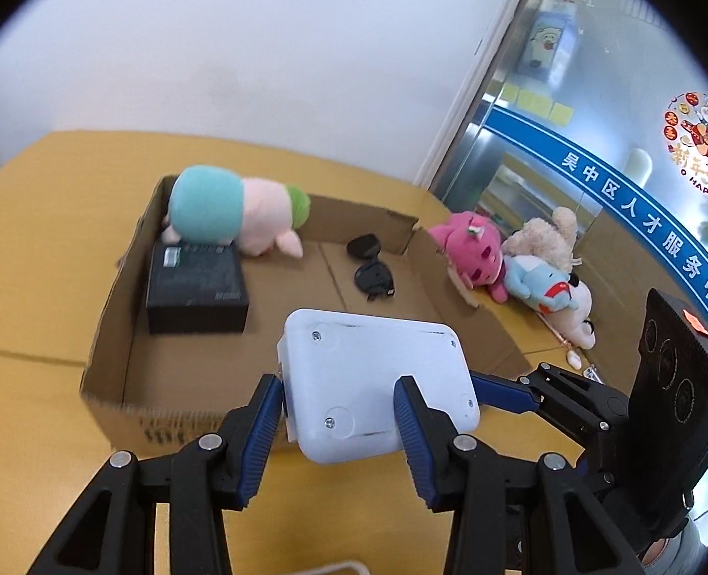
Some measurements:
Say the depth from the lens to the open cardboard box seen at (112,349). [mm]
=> approximately 175 millimetres
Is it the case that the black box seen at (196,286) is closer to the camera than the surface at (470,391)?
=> no
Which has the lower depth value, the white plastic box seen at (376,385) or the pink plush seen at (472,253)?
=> the white plastic box
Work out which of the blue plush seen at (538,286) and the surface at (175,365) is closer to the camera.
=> the surface at (175,365)
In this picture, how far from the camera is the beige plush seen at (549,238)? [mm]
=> approximately 601 millimetres
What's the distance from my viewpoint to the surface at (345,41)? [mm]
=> approximately 667 millimetres
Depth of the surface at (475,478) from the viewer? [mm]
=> approximately 57 millimetres
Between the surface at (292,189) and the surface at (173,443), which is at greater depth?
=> the surface at (292,189)
